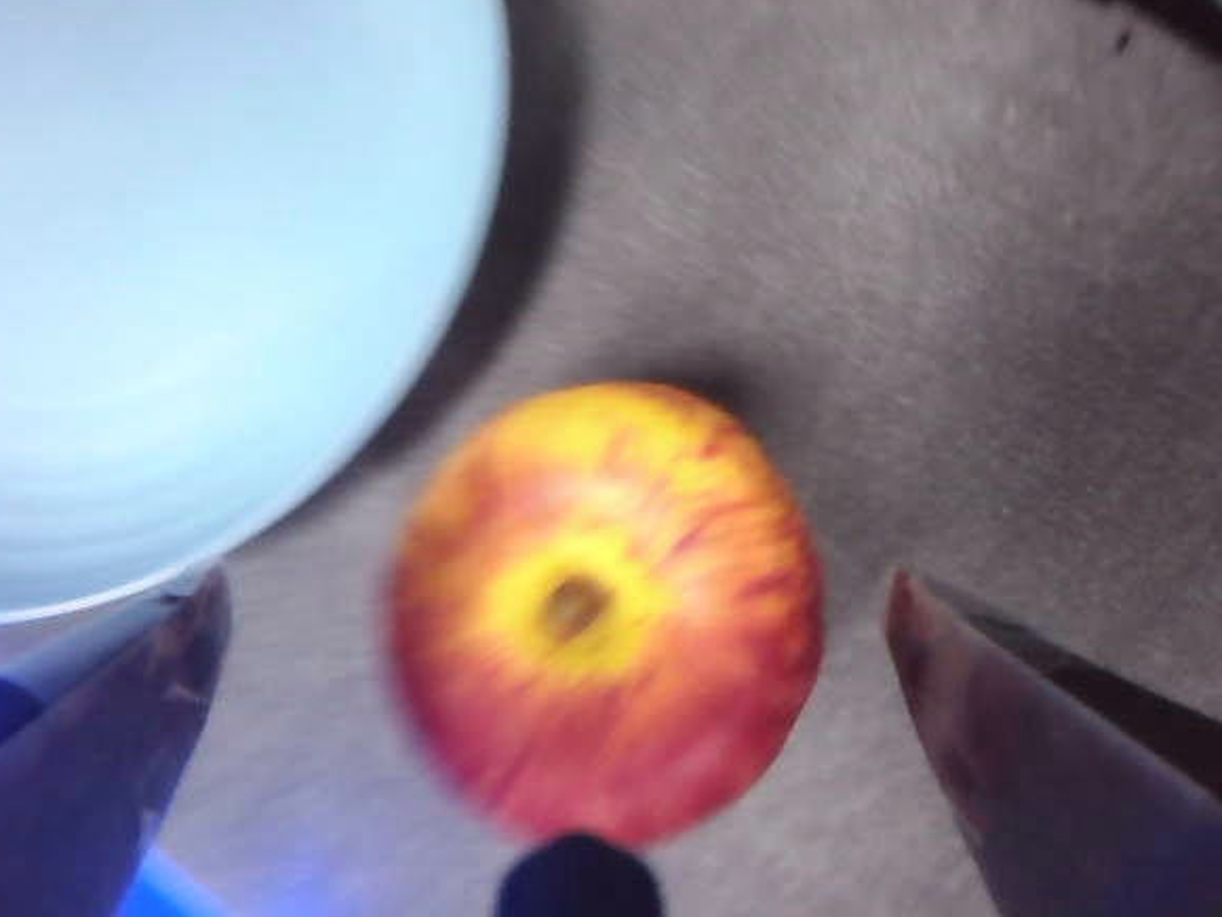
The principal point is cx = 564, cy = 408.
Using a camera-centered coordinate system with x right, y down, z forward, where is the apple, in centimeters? [0.6, 3.2, 13.6]
